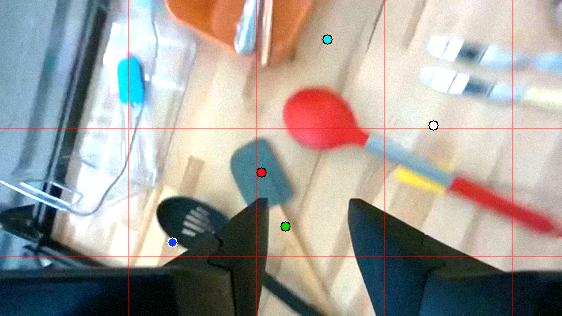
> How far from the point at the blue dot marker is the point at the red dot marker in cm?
I'd say 16.6 cm.
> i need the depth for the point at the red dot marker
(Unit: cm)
It's roughly 36.0 cm from the lens.
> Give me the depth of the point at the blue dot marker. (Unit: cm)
About 39.6 cm from the camera.
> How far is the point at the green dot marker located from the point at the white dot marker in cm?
Close to 21.3 cm.
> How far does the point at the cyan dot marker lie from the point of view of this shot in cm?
Close to 34.2 cm.
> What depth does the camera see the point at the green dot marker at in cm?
Its depth is about 36.3 cm.
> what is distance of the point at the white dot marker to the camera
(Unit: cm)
Somewhere near 32.4 cm.
